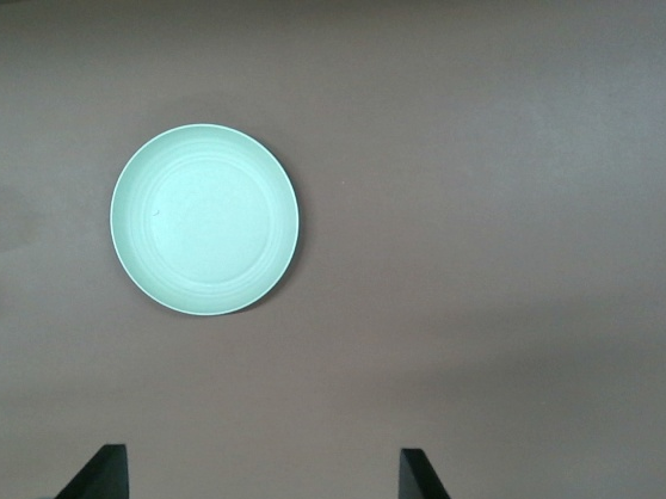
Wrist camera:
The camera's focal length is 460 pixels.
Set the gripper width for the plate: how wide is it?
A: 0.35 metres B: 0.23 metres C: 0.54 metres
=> B
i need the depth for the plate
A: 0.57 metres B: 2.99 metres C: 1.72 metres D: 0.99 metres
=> A
